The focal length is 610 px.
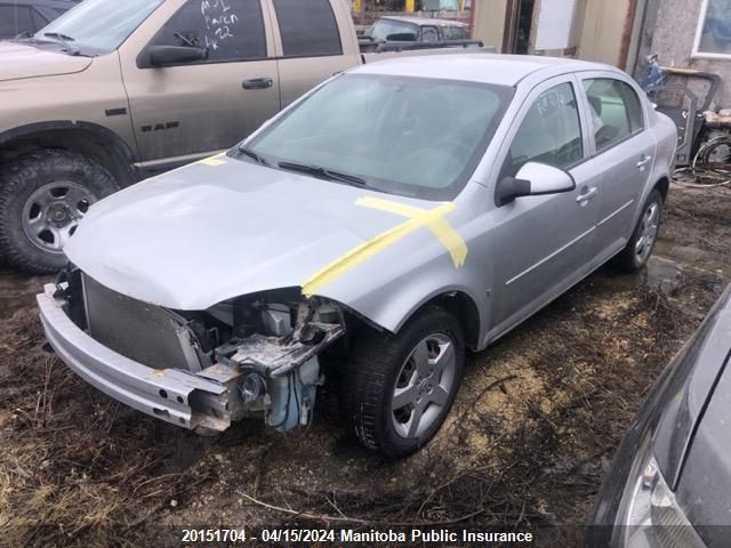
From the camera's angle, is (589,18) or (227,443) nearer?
(227,443)

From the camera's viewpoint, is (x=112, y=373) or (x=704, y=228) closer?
(x=112, y=373)

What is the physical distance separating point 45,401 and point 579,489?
261 cm

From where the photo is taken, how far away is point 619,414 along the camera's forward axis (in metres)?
3.21

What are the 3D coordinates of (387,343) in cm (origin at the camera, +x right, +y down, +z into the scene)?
(9, 28, 252)

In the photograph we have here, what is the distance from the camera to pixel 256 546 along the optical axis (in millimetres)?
2377

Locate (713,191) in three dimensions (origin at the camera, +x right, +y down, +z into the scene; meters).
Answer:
(4.22, -1.00, 7.44)

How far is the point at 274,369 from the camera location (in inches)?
85.4

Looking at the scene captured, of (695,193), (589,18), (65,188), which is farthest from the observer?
(589,18)

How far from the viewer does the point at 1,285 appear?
434cm

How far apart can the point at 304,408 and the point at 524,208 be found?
155 centimetres

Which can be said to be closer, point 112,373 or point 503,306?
point 112,373

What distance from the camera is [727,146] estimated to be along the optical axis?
27.5 feet

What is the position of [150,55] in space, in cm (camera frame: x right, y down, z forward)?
(-155, -158, 442)

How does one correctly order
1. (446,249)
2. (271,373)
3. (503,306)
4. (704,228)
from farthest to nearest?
(704,228) > (503,306) > (446,249) > (271,373)

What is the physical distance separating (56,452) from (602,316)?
340cm

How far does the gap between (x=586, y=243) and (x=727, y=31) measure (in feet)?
24.5

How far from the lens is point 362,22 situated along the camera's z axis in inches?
747

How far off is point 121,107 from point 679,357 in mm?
3915

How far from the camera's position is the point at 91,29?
4.73m

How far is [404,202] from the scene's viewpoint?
9.16 ft

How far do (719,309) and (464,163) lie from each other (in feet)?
4.32

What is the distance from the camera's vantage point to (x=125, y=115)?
14.4ft
